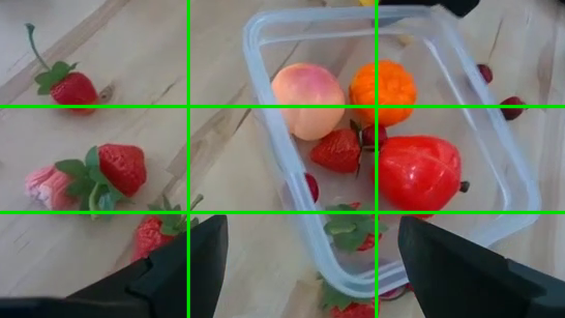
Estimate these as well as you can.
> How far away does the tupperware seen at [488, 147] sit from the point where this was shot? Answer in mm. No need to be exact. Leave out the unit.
240
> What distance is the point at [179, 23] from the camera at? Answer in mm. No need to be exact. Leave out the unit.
264
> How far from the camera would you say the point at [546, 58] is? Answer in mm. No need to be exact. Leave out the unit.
412
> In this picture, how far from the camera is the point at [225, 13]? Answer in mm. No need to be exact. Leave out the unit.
282
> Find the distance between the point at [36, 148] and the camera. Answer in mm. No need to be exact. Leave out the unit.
200
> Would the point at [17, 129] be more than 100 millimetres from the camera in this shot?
yes
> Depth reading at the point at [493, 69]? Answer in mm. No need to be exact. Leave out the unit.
371
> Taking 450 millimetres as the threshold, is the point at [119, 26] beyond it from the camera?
no
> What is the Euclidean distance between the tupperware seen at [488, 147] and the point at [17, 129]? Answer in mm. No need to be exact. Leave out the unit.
311
